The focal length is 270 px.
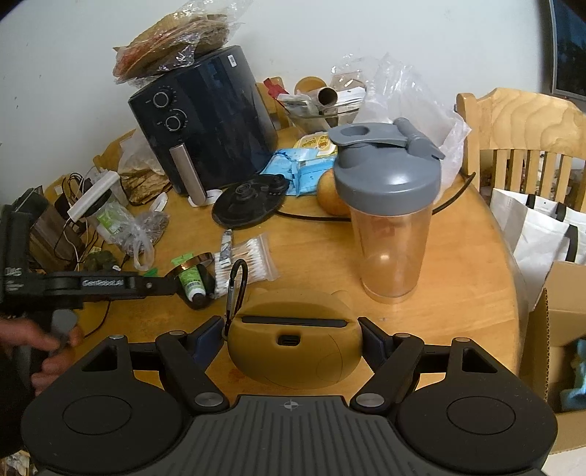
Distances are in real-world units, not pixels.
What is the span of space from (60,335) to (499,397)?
0.28 meters

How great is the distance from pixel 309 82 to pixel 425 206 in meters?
0.47

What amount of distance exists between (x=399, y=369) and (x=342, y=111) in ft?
1.71

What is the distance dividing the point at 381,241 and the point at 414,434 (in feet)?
0.67

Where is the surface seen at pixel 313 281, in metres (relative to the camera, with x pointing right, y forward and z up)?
(0.031, 0.367, -0.034)

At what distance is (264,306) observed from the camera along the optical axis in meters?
0.12

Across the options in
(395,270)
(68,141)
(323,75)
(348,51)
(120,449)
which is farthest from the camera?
(68,141)

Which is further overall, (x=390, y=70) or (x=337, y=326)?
(x=390, y=70)

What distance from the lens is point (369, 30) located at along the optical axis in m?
0.55

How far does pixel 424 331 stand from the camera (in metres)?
0.28

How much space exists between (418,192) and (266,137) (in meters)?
0.47

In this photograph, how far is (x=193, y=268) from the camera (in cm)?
36.4

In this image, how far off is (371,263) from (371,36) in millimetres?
697

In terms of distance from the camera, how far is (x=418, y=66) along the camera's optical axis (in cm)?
59.8

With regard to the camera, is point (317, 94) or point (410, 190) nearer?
point (410, 190)

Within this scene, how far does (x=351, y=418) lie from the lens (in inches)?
2.00

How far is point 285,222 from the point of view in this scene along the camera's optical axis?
0.46 m

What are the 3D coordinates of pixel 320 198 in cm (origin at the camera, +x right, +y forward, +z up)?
(4.5, 40.8, 8.7)

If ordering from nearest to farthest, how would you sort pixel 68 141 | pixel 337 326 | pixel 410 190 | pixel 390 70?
pixel 337 326
pixel 410 190
pixel 390 70
pixel 68 141

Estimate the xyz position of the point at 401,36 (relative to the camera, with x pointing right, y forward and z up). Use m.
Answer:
(0.312, 0.541, 0.618)

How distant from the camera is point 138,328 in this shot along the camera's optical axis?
39.7cm

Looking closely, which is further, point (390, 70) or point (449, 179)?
point (390, 70)

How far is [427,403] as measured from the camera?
0.05 m
